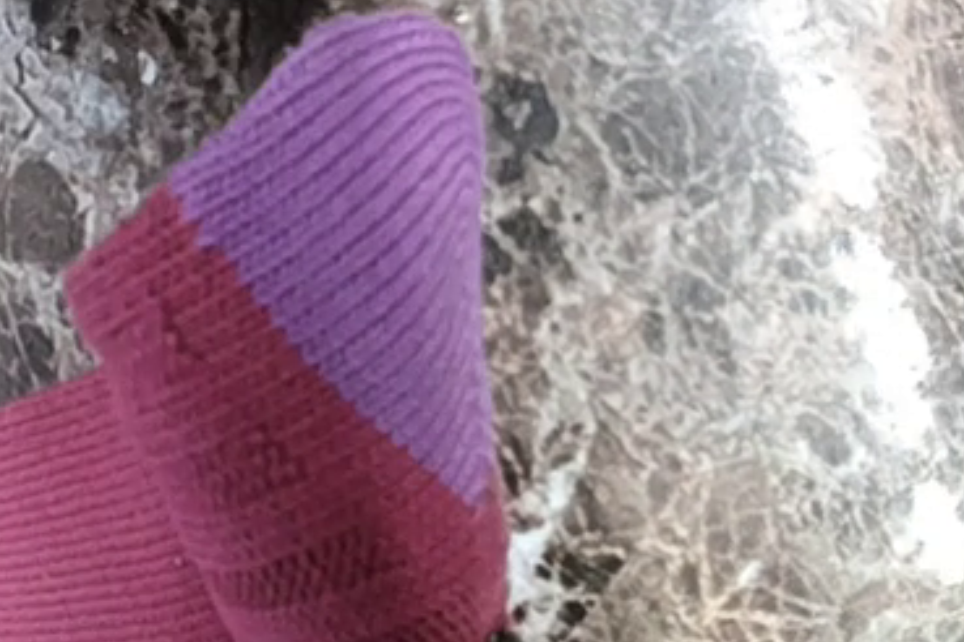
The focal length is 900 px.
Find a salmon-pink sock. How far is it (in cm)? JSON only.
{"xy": [280, 317], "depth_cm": 7.5}
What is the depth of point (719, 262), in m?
0.10
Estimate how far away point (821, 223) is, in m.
0.10
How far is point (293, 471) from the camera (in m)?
0.08
